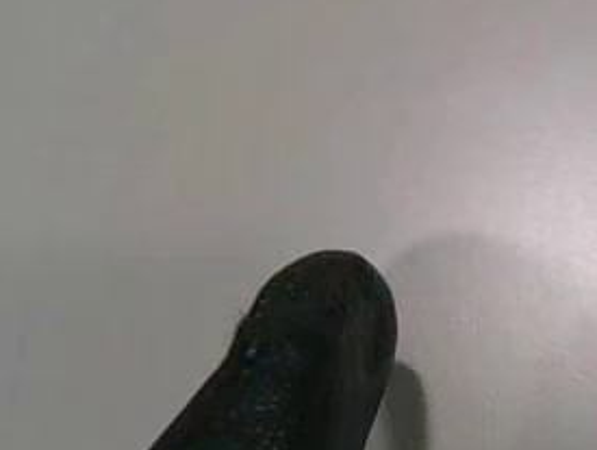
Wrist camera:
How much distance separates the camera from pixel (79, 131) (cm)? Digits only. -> 15
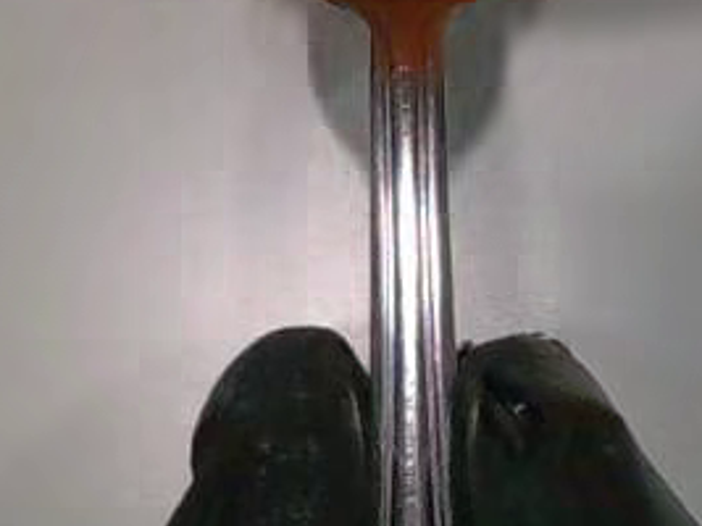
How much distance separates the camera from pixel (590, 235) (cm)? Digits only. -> 11
